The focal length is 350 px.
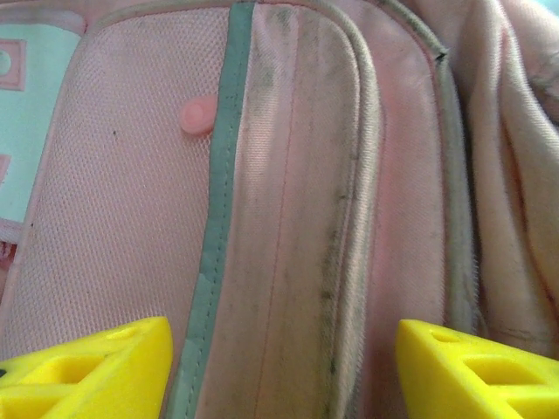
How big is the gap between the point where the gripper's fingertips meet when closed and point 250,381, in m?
0.028

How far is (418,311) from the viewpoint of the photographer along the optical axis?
0.100 meters

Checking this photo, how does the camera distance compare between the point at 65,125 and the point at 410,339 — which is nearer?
the point at 410,339

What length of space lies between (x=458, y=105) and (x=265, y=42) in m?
0.071

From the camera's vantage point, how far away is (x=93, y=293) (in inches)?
5.27

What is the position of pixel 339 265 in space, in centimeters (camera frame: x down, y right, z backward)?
(1.6, 1.8, -10.2)

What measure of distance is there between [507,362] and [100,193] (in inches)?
5.73

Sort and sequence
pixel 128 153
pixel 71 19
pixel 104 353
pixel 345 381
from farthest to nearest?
pixel 71 19 > pixel 128 153 > pixel 345 381 > pixel 104 353

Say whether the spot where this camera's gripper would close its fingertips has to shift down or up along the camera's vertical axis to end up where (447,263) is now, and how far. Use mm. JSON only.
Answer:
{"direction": "up", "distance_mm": 19}

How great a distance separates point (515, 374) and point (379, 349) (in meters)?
0.039

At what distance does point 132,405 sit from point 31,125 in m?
0.160

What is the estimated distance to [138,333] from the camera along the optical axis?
0.265 ft

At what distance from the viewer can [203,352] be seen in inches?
4.48

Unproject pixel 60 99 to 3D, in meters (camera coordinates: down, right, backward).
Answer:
(-0.052, -0.100, -0.157)

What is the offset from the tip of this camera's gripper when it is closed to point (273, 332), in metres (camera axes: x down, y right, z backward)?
(0.005, -0.003, -0.017)

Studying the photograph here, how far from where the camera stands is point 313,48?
0.400ft

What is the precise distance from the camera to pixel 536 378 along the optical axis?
6.4 centimetres

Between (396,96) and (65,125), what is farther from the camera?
(65,125)

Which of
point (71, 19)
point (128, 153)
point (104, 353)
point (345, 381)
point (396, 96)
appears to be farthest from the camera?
point (71, 19)

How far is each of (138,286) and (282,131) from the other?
8.0cm

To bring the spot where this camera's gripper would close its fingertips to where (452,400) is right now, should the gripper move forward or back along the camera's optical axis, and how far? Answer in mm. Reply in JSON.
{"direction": "back", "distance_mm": 27}

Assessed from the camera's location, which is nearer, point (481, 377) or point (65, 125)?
point (481, 377)

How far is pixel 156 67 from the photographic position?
143 millimetres

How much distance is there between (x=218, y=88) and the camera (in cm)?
13.0

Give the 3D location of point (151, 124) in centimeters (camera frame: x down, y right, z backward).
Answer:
(-3.6, -5.2, -14.1)

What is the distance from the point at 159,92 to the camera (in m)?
0.142
